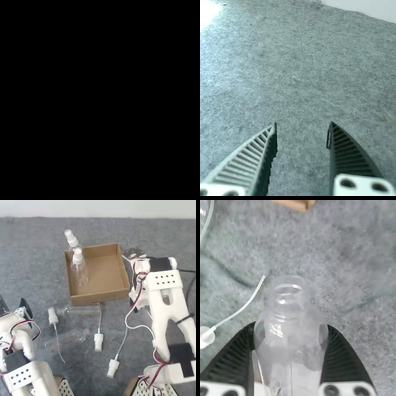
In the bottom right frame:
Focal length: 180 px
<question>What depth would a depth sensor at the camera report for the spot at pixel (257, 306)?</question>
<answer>213mm.</answer>
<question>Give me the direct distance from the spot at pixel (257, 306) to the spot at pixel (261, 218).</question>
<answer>95mm.</answer>
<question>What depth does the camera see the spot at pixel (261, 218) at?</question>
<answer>171mm.</answer>
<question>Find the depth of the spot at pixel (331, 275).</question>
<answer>195mm.</answer>
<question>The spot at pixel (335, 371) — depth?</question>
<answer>88mm.</answer>
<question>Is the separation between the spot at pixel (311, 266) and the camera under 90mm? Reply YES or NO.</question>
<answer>NO.</answer>
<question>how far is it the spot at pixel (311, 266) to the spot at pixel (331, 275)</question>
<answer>24mm.</answer>
